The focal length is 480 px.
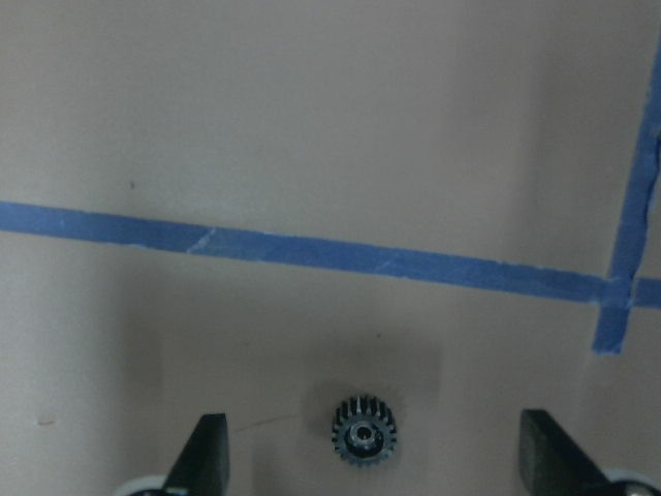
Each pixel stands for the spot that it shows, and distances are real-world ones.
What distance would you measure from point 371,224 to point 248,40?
70mm

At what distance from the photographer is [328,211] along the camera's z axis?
15.8cm

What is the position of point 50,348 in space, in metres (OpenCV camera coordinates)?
(-0.100, 0.035, 0.169)

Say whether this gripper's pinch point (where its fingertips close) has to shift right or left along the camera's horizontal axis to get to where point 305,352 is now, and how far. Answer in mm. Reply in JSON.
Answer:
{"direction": "left", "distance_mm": 22}

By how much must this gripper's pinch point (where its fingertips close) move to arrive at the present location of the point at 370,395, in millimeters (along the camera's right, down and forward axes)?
(0, -7, 7)

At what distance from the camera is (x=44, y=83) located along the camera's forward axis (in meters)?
0.15

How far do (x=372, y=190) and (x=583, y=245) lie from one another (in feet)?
0.23

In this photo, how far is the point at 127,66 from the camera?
153mm

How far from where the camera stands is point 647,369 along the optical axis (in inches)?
6.39

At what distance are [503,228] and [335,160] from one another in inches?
2.33

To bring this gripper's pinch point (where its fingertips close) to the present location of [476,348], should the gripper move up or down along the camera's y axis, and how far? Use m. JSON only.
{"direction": "up", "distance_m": 0.024}

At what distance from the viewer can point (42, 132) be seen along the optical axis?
15.7 cm

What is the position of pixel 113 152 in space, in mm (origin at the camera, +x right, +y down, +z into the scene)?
(-72, -32, 157)

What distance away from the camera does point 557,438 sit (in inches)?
4.91

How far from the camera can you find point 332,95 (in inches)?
5.98

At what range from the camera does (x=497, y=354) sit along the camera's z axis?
6.43 inches

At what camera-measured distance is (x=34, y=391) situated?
17.1cm

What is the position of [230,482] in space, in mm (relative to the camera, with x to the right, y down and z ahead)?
(-37, 85, 174)

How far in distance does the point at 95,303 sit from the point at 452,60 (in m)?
0.14

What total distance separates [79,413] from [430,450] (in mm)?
126

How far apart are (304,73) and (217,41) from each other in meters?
0.03

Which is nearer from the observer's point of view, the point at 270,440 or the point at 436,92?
the point at 436,92

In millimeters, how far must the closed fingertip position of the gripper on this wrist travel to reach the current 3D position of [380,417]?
4
